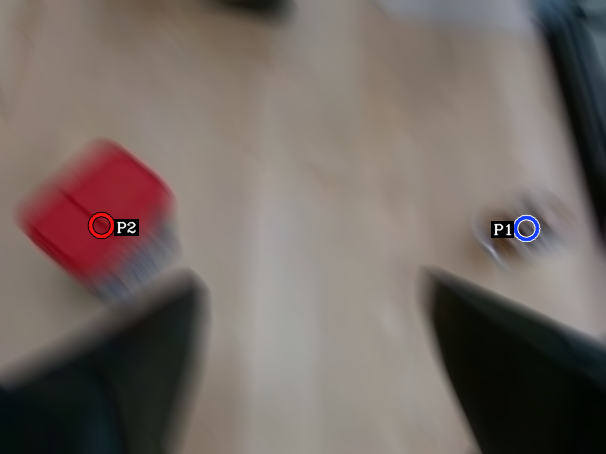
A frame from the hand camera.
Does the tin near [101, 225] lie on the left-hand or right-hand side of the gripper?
left
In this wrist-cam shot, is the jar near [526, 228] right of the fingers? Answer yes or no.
yes
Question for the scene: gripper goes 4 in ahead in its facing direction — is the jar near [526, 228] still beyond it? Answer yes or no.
yes
